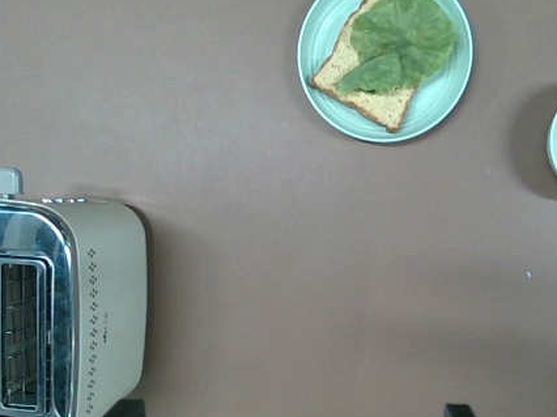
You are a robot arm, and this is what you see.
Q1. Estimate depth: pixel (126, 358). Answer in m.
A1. 0.596 meters

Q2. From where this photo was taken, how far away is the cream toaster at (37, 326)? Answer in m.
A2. 0.506 meters

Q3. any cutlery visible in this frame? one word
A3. No

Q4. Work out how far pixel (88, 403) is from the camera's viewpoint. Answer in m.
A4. 0.519 meters

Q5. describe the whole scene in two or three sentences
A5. A plain brownish-grey surface is seen from above, with a cream and chrome toaster partly in view at the left. Near the top is a light teal plate holding a slice of bread with a green lettuce leaf on it. Part of another light teal item shows at the right edge, and dark gripper tips poke in at the bottom.

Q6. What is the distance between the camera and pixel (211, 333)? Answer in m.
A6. 0.644 meters

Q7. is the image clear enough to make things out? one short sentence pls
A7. Yes, the image is reasonably clear and evenly lit, with soft shadows.

